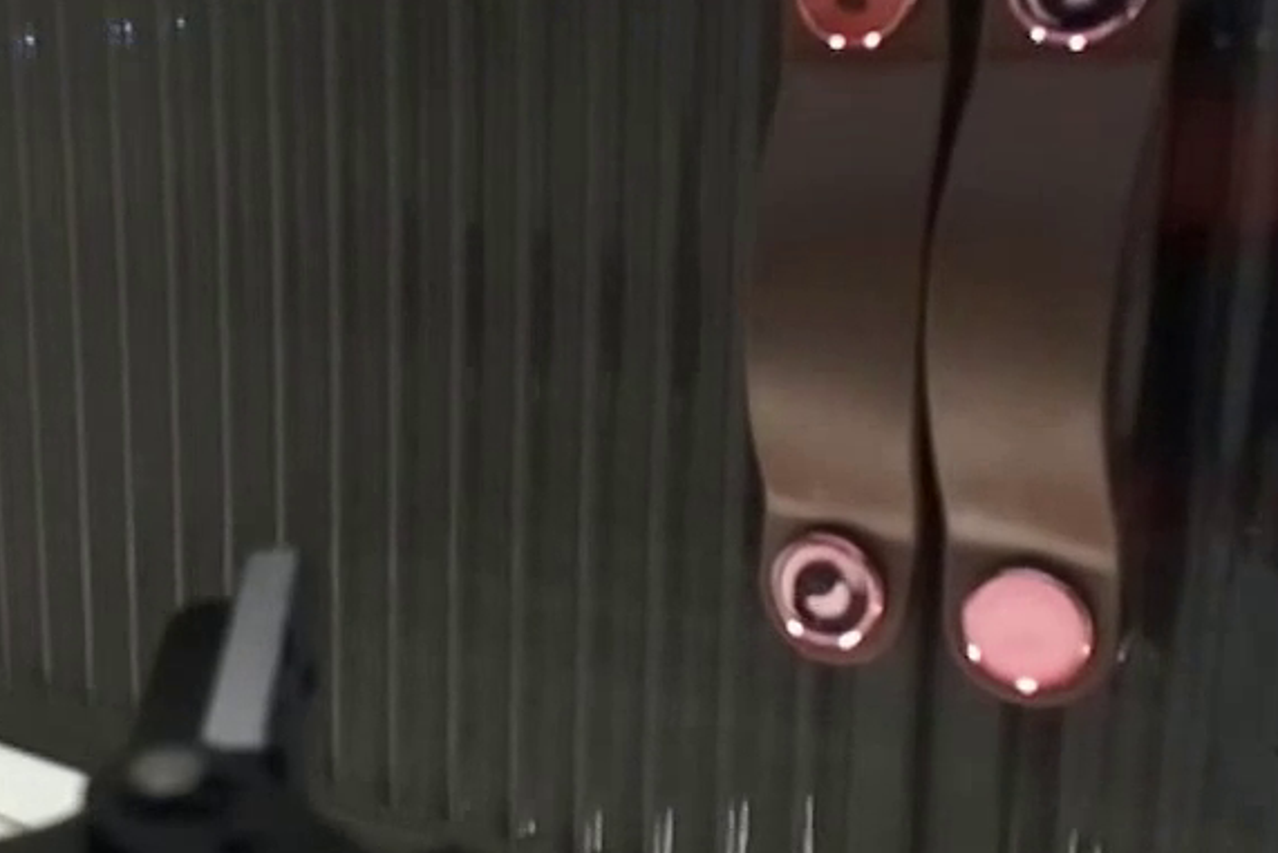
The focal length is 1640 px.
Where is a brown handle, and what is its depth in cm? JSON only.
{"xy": [1053, 144], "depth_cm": 18.3}
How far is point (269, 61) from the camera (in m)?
0.26
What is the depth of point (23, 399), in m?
0.30
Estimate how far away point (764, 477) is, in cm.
21.1
